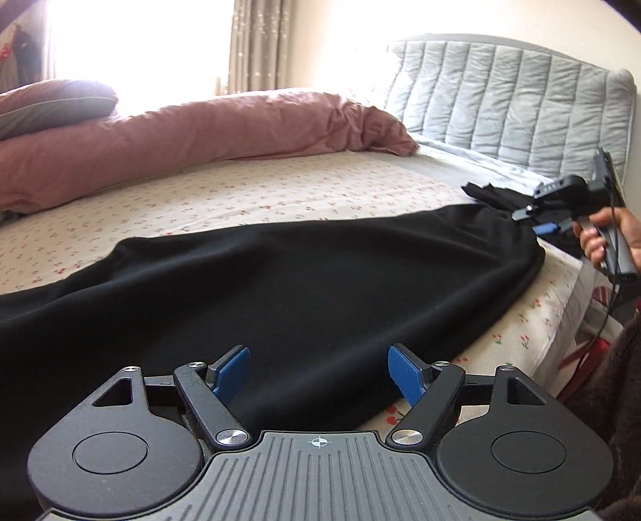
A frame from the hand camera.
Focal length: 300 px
* **greater camera distance (the cherry-print sheet at [281, 192], the spot at pixel [328, 164]):** the spot at pixel [328, 164]
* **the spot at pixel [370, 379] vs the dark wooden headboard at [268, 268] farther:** not visible
* **the spot at pixel [413, 152] observed depth:** 1036 mm
* **quilted grey headboard position in the image:** [501, 92]
